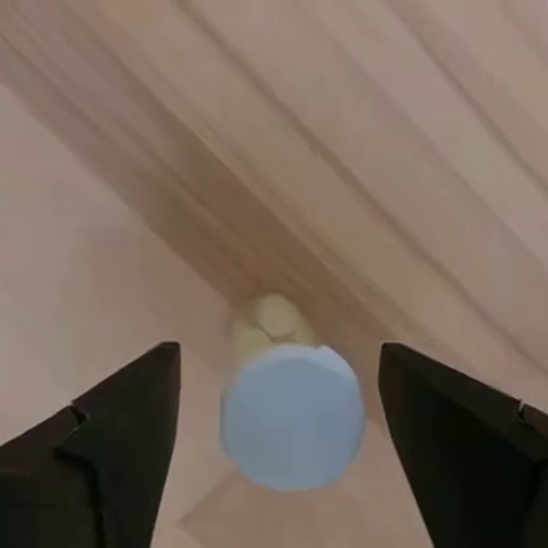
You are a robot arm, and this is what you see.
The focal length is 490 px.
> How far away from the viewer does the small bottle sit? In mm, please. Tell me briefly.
Roughly 88 mm from the viewpoint.
